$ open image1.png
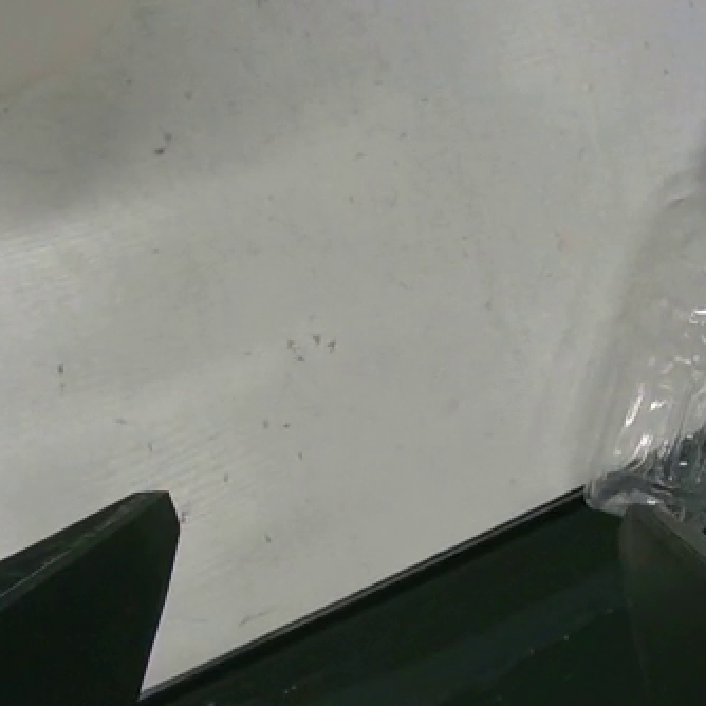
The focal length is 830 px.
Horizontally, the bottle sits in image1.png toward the right.
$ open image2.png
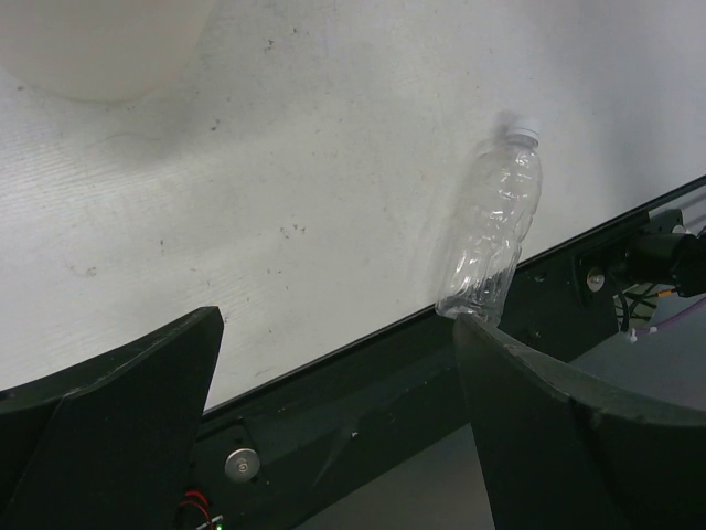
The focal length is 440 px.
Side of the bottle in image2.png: right.
